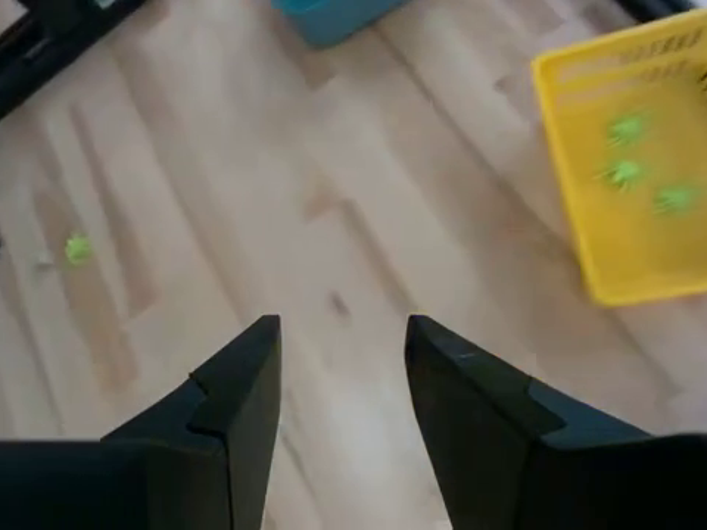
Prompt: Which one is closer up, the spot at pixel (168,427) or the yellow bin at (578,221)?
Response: spot at pixel (168,427)

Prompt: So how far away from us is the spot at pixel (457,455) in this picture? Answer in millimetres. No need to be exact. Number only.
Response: 84

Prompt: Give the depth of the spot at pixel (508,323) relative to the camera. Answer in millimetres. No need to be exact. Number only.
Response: 325

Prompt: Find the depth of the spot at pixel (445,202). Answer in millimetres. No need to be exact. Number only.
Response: 351

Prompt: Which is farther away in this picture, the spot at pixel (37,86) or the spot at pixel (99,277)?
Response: spot at pixel (37,86)

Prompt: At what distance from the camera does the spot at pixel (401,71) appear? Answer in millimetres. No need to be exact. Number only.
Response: 381

